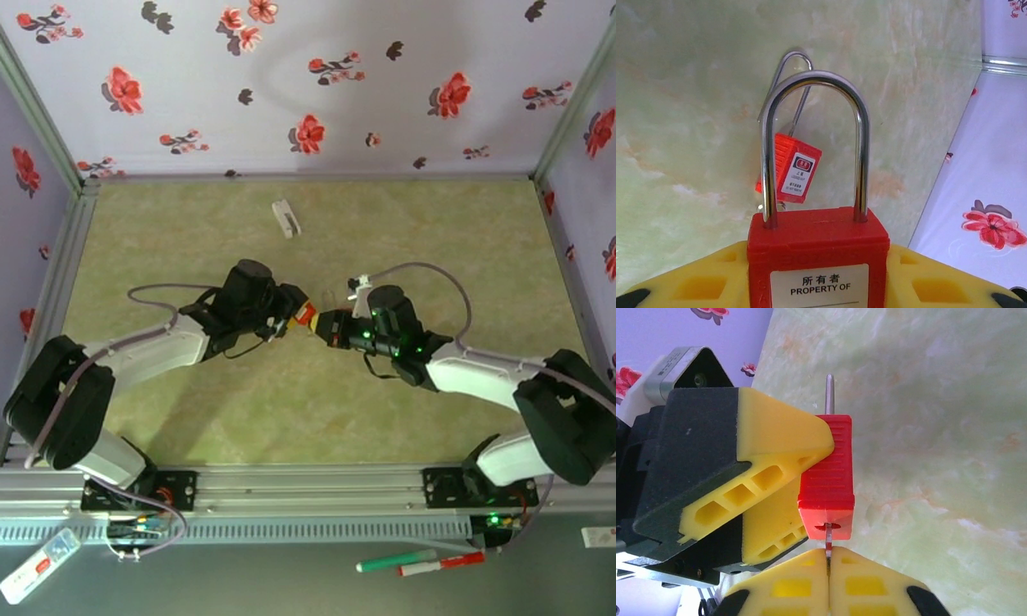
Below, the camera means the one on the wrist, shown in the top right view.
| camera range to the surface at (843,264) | 7.6cm |
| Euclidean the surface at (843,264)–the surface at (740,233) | 15.5cm |
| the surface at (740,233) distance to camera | 21.4cm |
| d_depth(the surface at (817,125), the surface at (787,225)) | 16.5cm |
